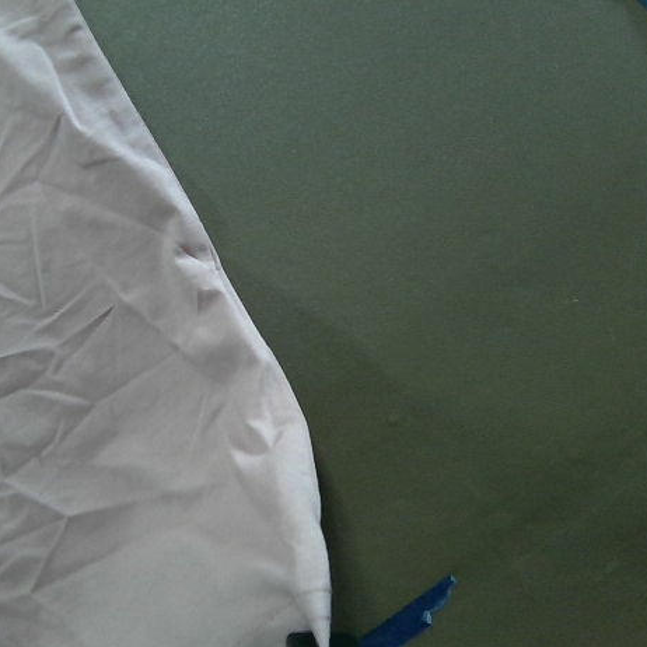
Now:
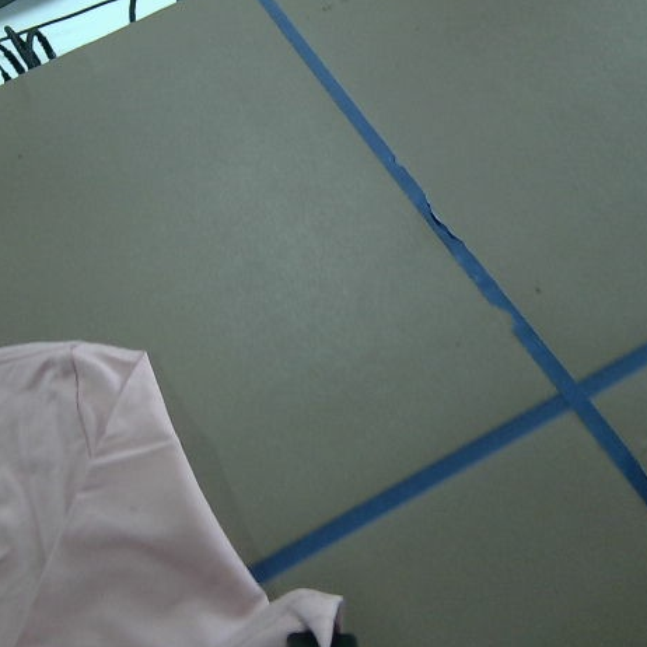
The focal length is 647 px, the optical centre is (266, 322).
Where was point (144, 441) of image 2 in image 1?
out of view
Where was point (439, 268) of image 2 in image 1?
out of view
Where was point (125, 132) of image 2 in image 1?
out of view
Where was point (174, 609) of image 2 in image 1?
out of view
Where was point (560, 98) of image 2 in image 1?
out of view
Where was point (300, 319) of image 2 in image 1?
out of view
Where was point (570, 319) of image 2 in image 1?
out of view
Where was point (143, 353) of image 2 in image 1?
out of view
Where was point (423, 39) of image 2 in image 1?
out of view
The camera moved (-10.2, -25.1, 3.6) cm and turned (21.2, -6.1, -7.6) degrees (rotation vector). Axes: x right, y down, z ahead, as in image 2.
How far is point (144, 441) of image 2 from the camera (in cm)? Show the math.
Same point in image 1: out of view, so can't triangulate
Depth ≈ 34.2 cm
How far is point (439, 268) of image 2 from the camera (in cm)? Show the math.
Same point in image 1: out of view, so can't triangulate
Depth ≈ 37.1 cm
